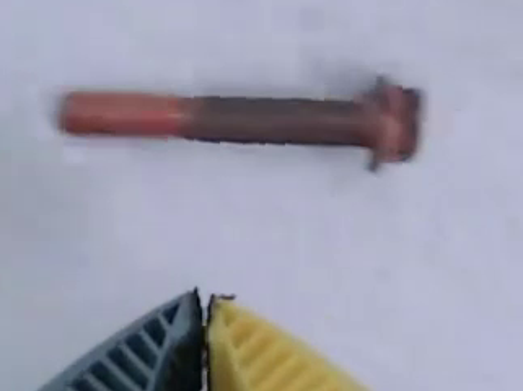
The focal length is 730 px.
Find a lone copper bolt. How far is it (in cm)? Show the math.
Location: (238, 116)
Edges: (84, 136), (421, 120)
Apparent span = sqrt((421 - 84)**2 + (136 - 120)**2) = 337 px
True span ~ 7.7 cm
Distance = focal length * true span / apparent span = 730 * 7.7 / 337 = 16.7 cm
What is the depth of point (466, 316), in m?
0.194
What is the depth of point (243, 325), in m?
0.123
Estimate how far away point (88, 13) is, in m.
0.157
